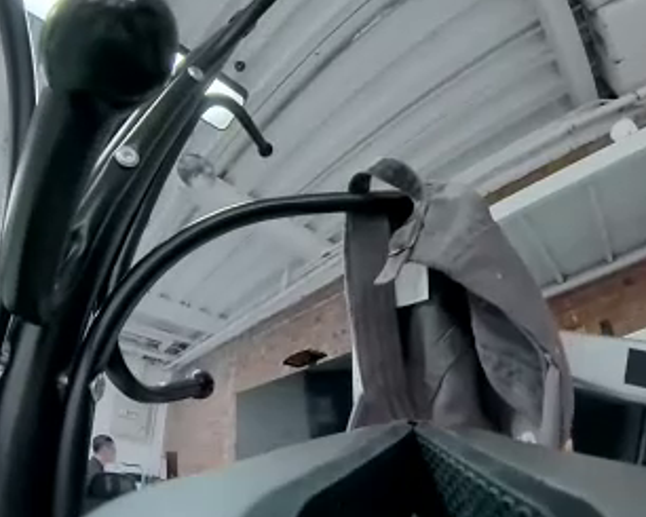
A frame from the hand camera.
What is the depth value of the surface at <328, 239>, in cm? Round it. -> Depth: 247 cm.
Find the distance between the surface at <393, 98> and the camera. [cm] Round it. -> 152 cm.
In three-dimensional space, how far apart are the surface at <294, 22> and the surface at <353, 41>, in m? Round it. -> Just about 0.28 m.
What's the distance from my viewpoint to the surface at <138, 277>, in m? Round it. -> That's 0.15 m.
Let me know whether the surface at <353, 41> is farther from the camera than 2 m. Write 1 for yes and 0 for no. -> 0
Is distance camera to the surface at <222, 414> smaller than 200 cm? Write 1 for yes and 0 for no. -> 0
